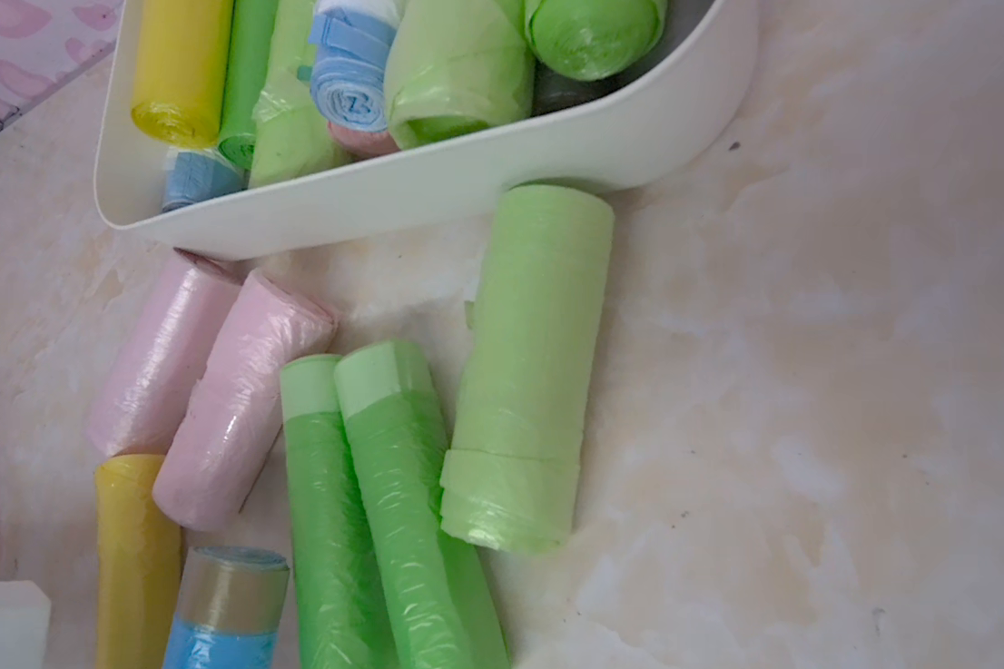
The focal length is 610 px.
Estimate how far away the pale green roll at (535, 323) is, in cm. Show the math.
Real size ≈ 13.3 cm
Opposite edges: (499, 550), (557, 186)
Size in the image = √((557 - 499)² + (550 - 186)²) = 369 px
Distance from the camera = focal length · real size / size in the image = 610 · 13.3 / 369 = 22.0 cm
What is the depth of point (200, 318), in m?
0.360
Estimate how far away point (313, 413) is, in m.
0.298
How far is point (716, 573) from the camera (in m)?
0.229
